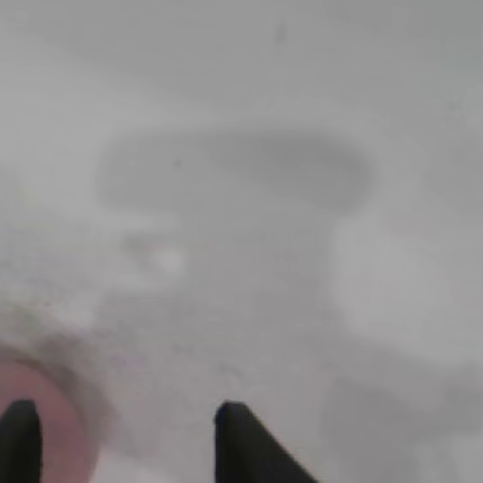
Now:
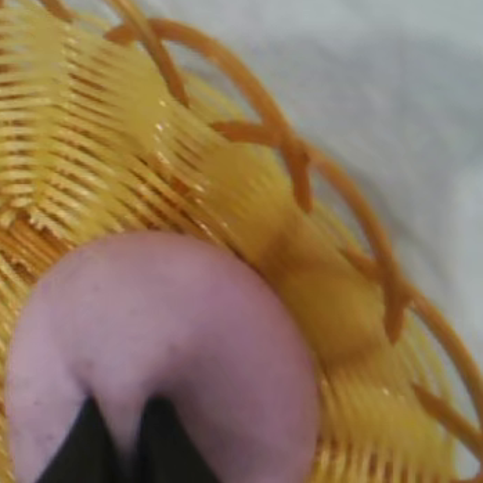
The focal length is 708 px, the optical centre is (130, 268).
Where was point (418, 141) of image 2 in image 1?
out of view
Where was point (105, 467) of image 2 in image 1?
on the gripper
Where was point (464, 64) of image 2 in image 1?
out of view
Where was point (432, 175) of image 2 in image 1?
out of view
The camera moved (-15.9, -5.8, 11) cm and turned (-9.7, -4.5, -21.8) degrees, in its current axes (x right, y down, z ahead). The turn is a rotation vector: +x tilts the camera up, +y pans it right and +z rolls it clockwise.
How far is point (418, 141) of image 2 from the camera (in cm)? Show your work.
Match in image 1: out of view, so can't triangulate
Estimated depth ≈ 14.3 cm
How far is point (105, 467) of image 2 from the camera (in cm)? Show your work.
Match in image 1: it moves with the camera, so can't triangulate
Estimated depth ≈ 9.8 cm
